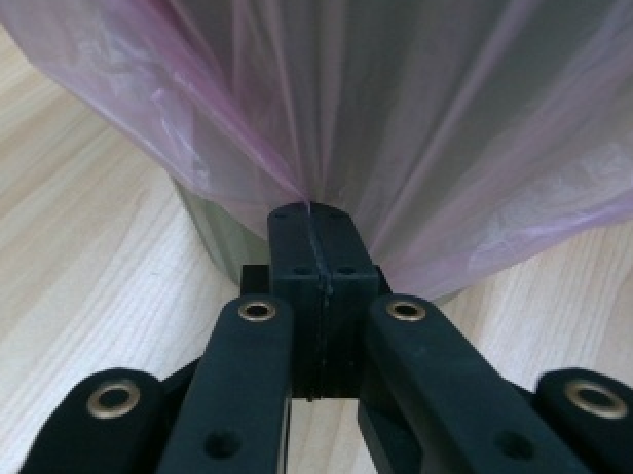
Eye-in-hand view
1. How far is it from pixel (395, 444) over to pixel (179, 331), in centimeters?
13.8
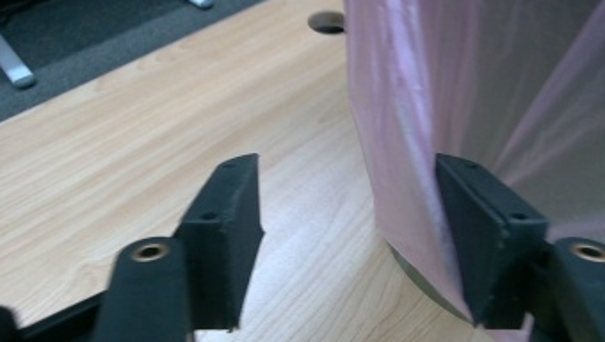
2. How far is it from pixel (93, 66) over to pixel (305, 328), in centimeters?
154.4
